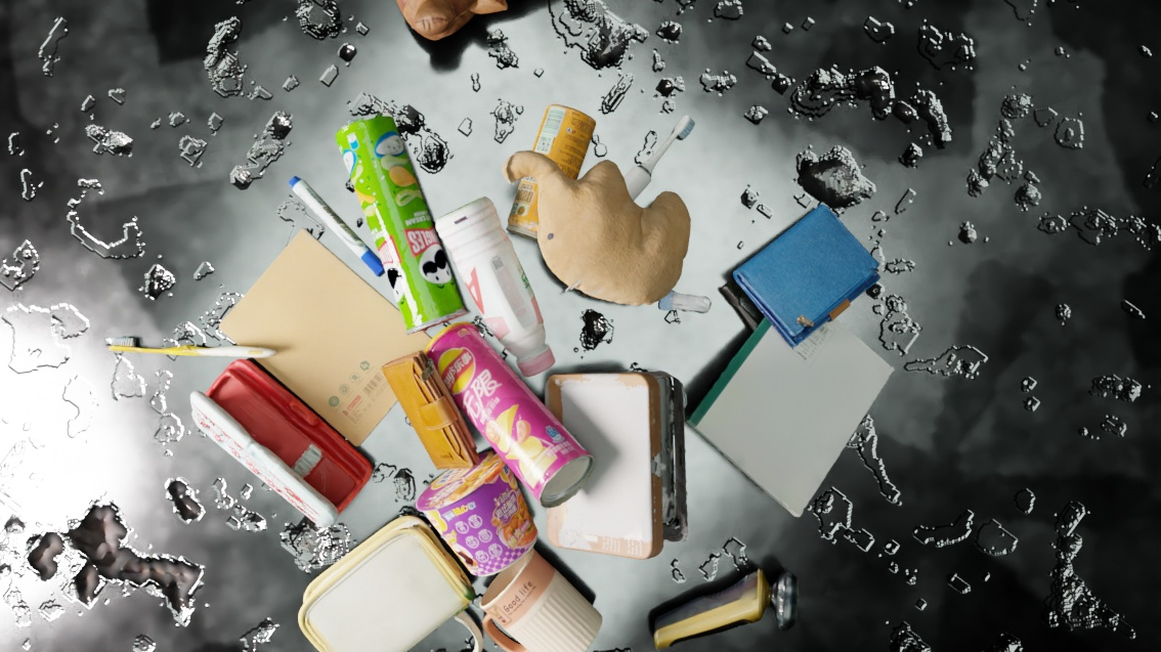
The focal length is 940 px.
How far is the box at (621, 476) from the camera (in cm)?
95.8
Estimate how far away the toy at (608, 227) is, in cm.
97.9
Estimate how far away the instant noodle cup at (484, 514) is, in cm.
99.4
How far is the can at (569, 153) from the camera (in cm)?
102.3
